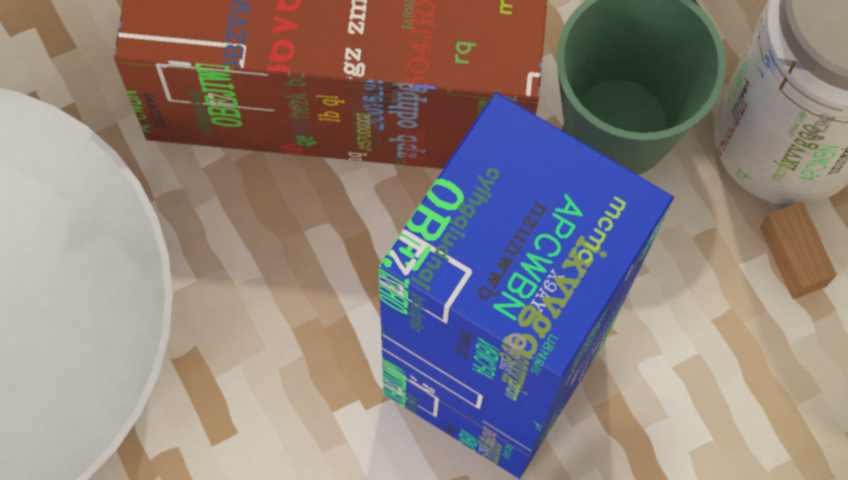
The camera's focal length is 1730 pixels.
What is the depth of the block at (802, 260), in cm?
74.7
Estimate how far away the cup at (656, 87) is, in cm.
69.8
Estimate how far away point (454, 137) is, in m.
0.730
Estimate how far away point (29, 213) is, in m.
0.753
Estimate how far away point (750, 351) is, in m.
0.748
